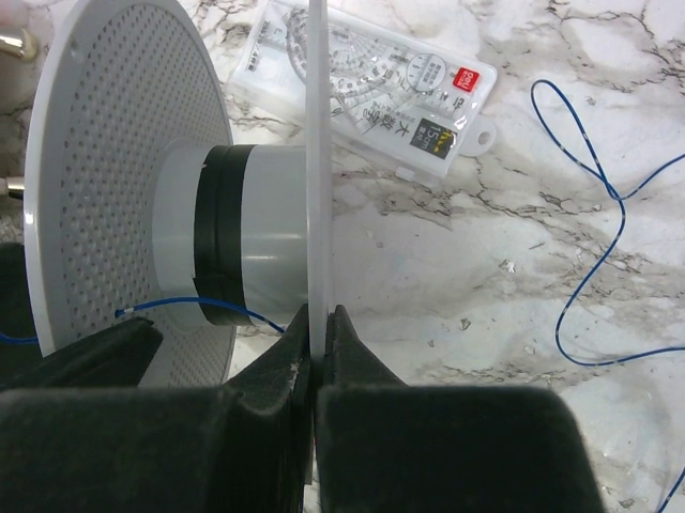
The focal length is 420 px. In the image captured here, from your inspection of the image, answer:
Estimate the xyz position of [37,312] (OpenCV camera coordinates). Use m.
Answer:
(-0.075, 0.013, 0.101)

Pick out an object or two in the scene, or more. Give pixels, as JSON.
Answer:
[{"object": "thin blue cable", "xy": [623, 214]}]

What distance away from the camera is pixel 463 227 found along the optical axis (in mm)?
268

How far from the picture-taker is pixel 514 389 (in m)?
0.033

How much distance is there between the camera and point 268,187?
0.155m

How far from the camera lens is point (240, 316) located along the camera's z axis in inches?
6.57

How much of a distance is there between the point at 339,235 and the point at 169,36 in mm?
164

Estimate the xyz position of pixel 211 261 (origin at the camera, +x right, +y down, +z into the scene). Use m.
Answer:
(-0.049, 0.001, 0.153)

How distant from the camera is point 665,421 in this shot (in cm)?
23.9

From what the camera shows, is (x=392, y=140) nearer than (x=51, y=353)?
No

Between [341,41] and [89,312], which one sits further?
[341,41]

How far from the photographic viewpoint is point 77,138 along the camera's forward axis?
110 millimetres

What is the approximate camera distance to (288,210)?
5.92 inches

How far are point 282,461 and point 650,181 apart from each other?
0.882ft

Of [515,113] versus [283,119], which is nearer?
[515,113]

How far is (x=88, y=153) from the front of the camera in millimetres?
114

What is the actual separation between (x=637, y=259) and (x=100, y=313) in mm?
269

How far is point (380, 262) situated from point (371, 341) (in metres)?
0.055
